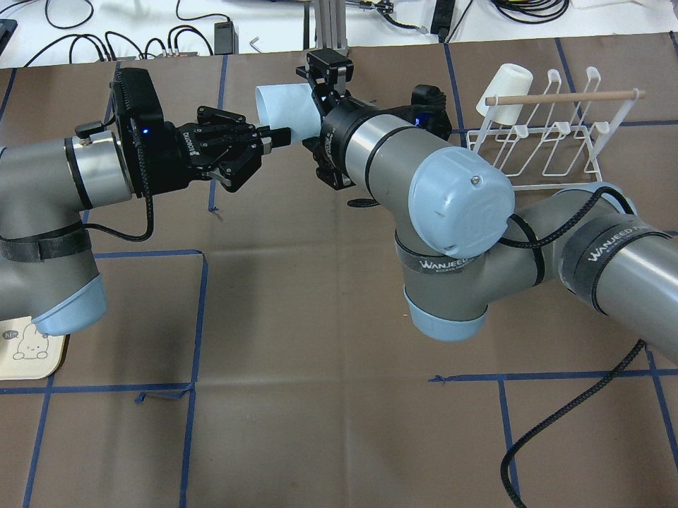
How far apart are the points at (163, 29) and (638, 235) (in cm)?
121.8
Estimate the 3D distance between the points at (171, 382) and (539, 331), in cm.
60.4
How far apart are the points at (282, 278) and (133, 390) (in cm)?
30.1
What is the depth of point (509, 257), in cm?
44.1
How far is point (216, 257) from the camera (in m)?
0.893
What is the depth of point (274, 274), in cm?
86.9
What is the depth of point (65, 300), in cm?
50.2
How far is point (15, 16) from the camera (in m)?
1.302
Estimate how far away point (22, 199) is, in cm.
46.6
